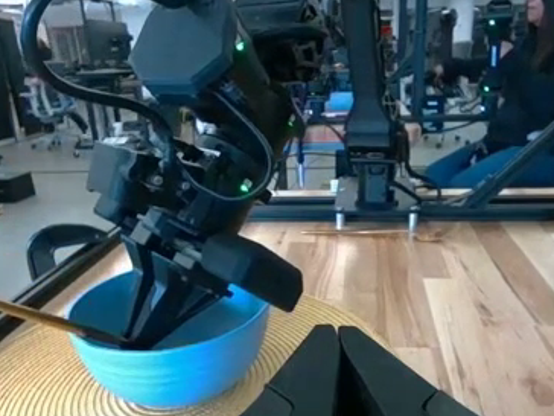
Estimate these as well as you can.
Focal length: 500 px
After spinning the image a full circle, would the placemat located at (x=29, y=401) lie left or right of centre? left
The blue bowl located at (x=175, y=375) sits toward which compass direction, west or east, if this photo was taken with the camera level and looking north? west
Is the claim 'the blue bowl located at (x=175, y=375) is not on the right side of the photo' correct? yes
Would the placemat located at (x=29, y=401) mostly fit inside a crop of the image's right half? no
